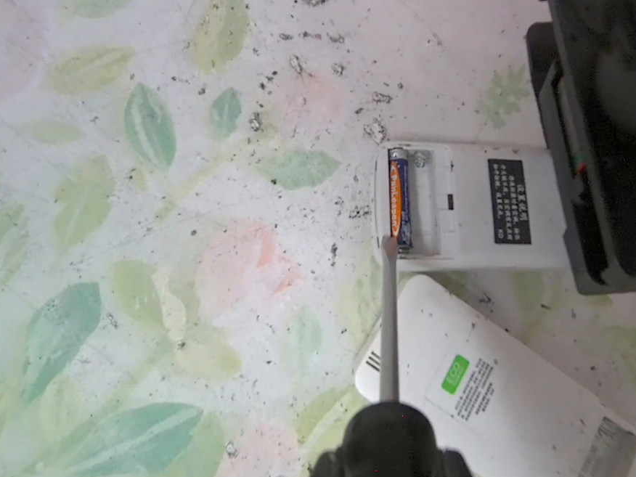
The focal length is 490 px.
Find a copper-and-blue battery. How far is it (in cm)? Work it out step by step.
Position in the image: (399, 197)
Edges: (397, 147), (402, 251)
Span in the image = √((402 - 397)² + (251 - 147)²) = 104 px
Actual span ≈ 4.4 cm
Depth = focal length · actual span / span in the image = 490 · 4.4 / 104 = 20.7 cm
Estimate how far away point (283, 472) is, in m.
0.210
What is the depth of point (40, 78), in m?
0.211
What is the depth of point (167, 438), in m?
0.204
